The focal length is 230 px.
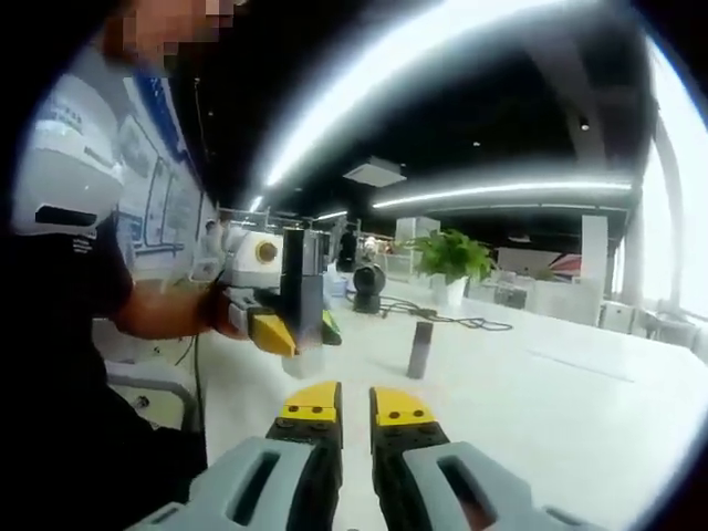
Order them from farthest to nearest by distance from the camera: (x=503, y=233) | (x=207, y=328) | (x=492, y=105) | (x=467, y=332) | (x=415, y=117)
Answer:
(x=503, y=233)
(x=415, y=117)
(x=492, y=105)
(x=467, y=332)
(x=207, y=328)

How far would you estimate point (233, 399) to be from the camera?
193mm

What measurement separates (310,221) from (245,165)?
2051 millimetres

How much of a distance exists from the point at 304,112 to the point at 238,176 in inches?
117.49

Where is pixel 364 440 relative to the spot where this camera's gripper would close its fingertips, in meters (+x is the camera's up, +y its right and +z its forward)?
(-0.097, -0.011, 0.042)

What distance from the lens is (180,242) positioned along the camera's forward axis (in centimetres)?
325.8

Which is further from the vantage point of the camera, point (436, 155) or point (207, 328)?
point (436, 155)

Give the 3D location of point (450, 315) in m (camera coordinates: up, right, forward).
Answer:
(-0.148, 0.284, 0.723)

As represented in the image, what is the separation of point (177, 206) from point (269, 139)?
187.9cm

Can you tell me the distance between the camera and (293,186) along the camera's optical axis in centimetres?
515.6

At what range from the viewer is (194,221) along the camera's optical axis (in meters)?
3.933

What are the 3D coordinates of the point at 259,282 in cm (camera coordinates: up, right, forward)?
(-1.3, -11.9, 24.6)

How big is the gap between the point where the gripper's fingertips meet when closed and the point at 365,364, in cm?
23.1

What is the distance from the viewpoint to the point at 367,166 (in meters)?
3.690

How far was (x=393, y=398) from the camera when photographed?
0.305ft

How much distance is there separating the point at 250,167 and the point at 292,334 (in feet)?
16.562

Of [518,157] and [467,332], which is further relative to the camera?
[518,157]

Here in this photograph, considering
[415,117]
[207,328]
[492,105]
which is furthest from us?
[415,117]

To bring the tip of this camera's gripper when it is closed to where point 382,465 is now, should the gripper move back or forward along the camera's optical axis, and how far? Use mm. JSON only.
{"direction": "back", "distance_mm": 74}

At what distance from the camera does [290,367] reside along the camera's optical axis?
180mm

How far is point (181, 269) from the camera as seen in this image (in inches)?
133.80

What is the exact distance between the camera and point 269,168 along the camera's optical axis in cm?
413.5

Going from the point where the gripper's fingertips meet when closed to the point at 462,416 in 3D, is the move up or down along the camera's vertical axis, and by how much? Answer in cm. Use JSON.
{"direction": "down", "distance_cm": 10.7}

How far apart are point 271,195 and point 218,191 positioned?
1451mm

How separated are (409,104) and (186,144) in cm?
329.5

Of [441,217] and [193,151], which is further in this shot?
[441,217]

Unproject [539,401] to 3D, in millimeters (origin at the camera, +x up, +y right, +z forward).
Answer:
(-177, 237, 212)
